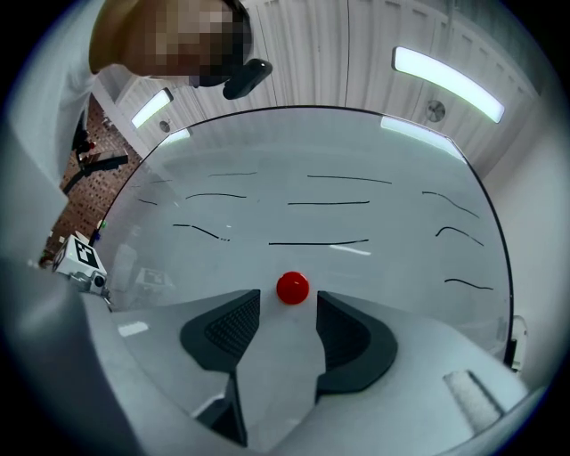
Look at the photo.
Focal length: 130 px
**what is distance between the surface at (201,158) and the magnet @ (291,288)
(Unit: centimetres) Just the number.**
32.8

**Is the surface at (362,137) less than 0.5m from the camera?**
Yes.

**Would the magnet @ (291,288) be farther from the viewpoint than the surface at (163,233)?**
No.

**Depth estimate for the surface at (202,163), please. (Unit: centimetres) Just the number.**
25.2

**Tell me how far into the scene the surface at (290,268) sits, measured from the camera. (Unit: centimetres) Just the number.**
13.3

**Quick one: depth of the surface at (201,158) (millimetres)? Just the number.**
264

